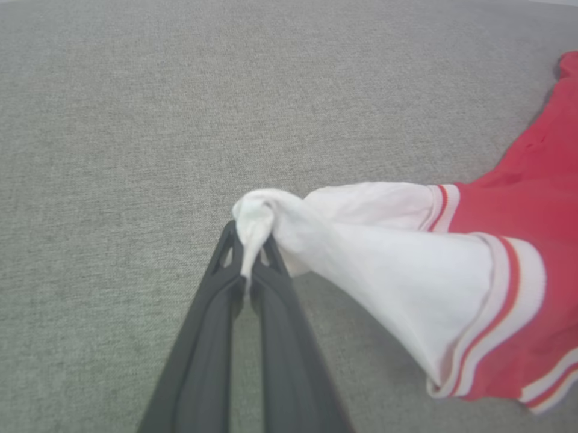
Pixel <397, 193> sits 155mm from the camera.
The distance from pixel <253, 70> to pixel <75, 353> is 213mm.
The direct distance between pixel <522, 390> and pixel <512, 201> works out to 99mm.
Pixel <91, 331> is at a depth of 121mm.
The Euclidean distance from pixel <91, 331> to pixel <351, 36> measures 300mm.
